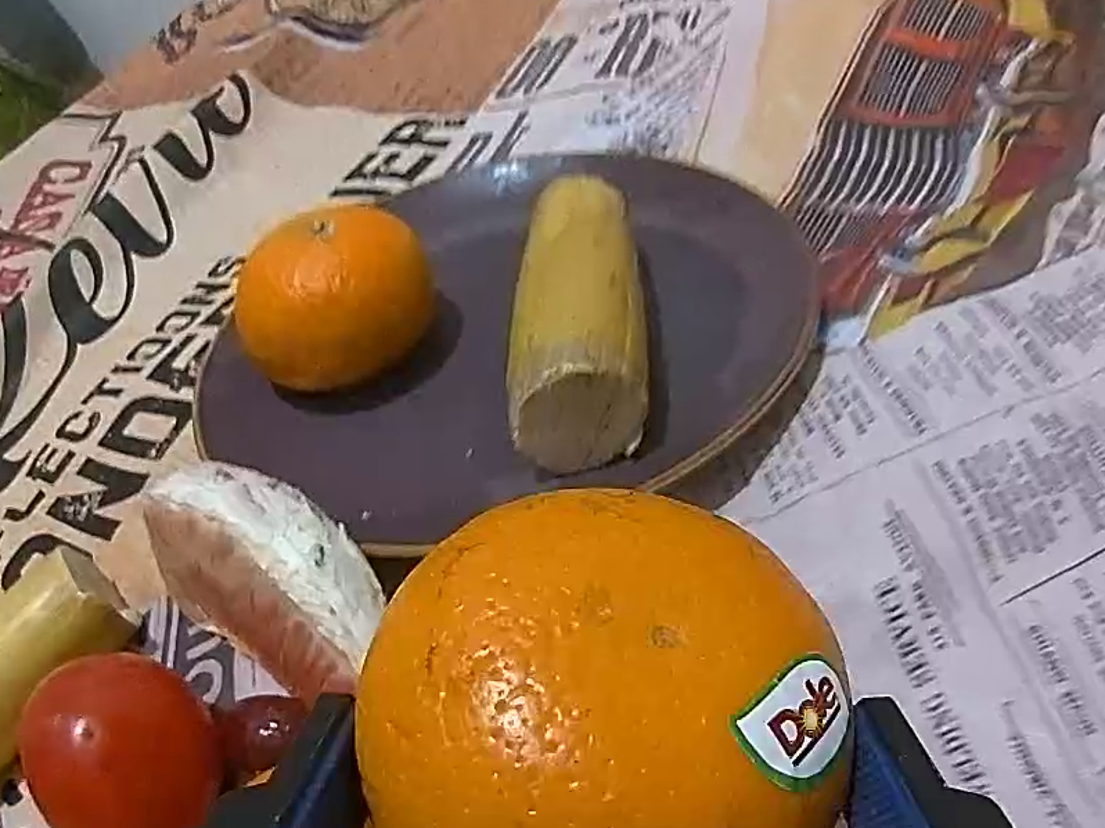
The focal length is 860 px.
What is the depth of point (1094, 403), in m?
0.20
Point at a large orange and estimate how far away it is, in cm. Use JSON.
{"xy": [605, 731], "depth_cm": 9.0}
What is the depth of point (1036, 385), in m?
0.21
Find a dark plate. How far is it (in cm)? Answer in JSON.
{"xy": [405, 456], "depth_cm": 23.6}
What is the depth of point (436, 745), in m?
0.09
